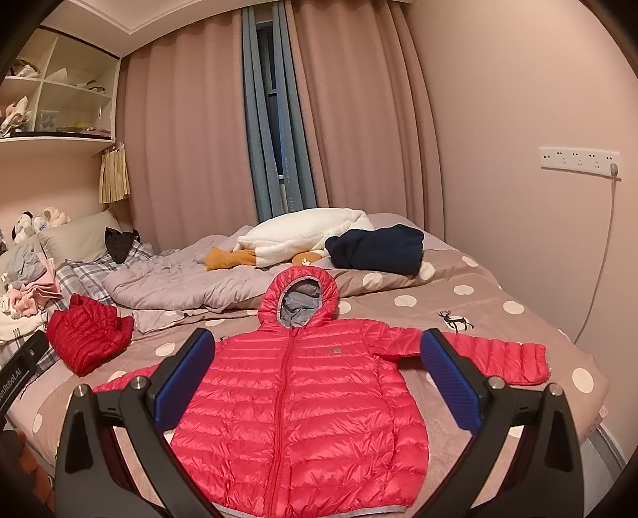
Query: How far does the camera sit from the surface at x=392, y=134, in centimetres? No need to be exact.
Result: Around 119 centimetres.
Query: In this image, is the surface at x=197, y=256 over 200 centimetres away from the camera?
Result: no
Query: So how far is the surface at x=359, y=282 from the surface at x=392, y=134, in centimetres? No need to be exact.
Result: roughly 97 centimetres
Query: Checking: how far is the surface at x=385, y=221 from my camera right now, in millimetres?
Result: I'd say 1134 millimetres.
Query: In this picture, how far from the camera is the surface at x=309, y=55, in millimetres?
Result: It's about 1025 millimetres away.
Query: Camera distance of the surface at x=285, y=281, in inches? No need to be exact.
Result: 24 inches.
